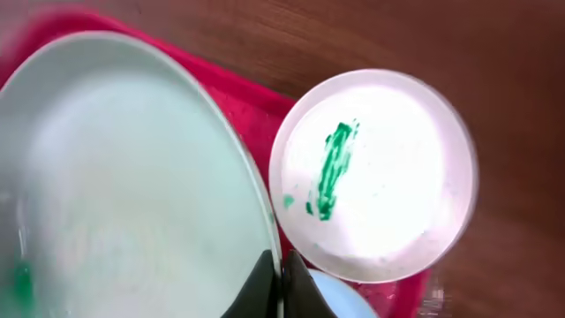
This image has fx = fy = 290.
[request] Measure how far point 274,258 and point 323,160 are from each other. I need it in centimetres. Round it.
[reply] Roughly 18 centimetres.
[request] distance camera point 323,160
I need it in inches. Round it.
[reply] Roughly 10 inches.
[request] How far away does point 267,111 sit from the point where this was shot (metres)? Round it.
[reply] The depth is 0.27 metres.
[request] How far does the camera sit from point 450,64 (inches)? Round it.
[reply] 13 inches.
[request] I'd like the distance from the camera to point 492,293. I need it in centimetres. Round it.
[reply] The camera is 29 centimetres from point 492,293.
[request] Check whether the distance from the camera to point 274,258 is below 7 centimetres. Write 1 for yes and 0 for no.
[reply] 0
